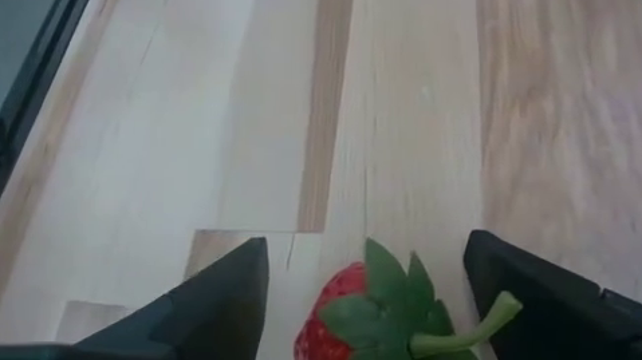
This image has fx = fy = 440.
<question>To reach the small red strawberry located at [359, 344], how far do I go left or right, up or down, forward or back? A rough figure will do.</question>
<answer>Left 4 mm, down 11 mm and back 21 mm</answer>
